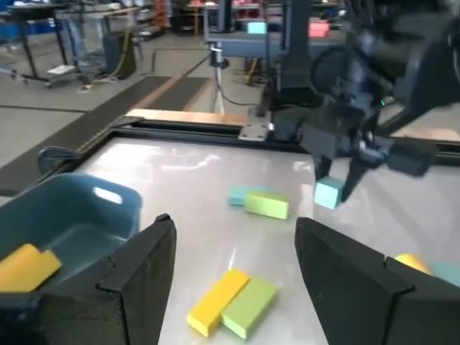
A shout from the camera bounces off each object. Which of the yellow block @ (204, 314) or the lime-green block @ (266, 204) sends its echo back slower? Answer: The lime-green block.
Rotate this picture by 180°. Which side is the yellow block @ (204, 314) on relative to the teal block @ (328, 191), left or right? Answer: Right.
Suppose an object were set at the exact midpoint of the yellow block @ (204, 314) and the teal block @ (328, 191). Would it show up right of the yellow block @ (204, 314) in the image? Answer: Yes.
If the lime-green block @ (266, 204) and the yellow block @ (204, 314) were towed in a line straight toward the camera, would the lime-green block @ (266, 204) be in front? Answer: No.
